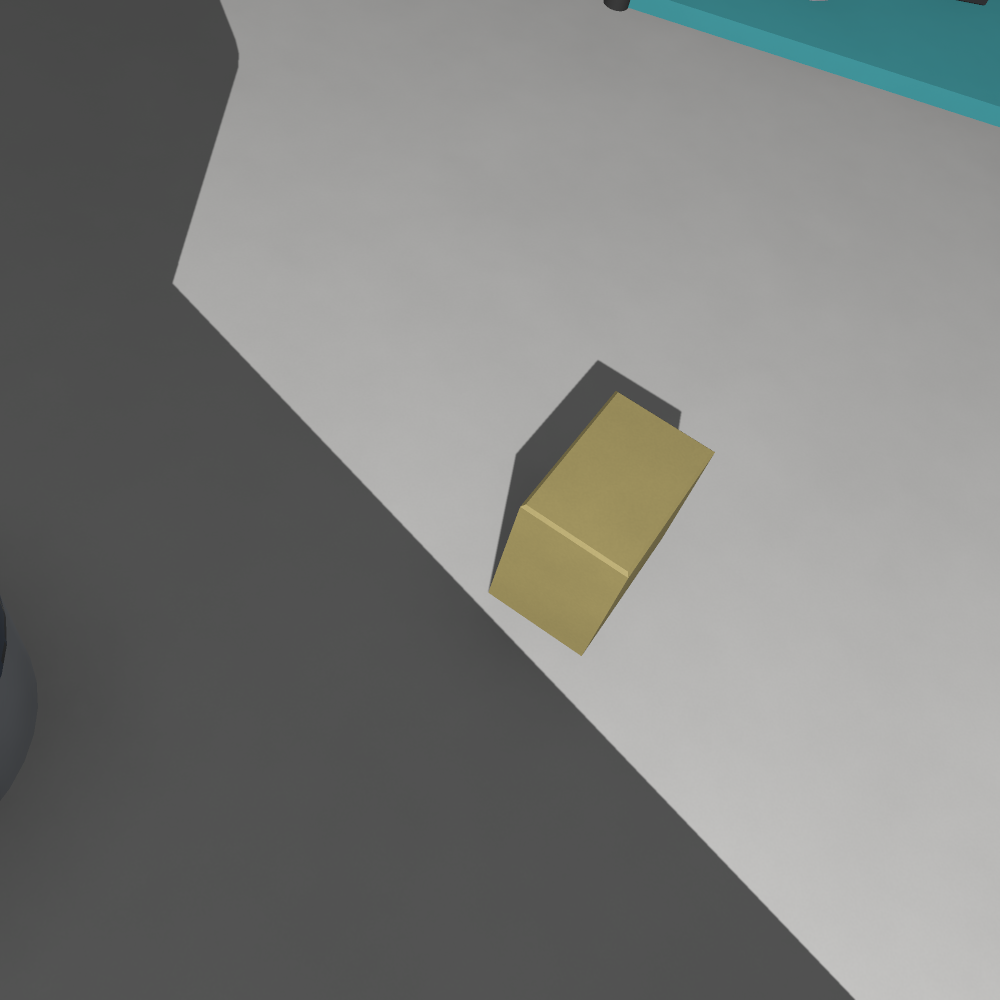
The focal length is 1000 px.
- Estimate depth: the block at (596, 520).
- The block at (596, 520) sits about 0.281 metres away.
- How distant is the spot at (991, 33) from the block at (596, 520)?
- approx 0.475 metres
- Of the spot at (991, 33) and the spot at (521, 899), which is a longer way from the camera?
- The more distant is the spot at (991, 33).
- Looking at this photo, what's the depth of the spot at (372, 271)?
- 0.392 metres, roughly.
- how much behind the spot at (3, 759) is the spot at (188, 210)
- 0.139 metres, approximately.
- I'd like to know the distance between the spot at (521, 899) and the spot at (188, 210).
- 0.283 metres
- what is distance of the spot at (226, 671) to the camera
- Roughly 0.292 metres from the viewpoint.
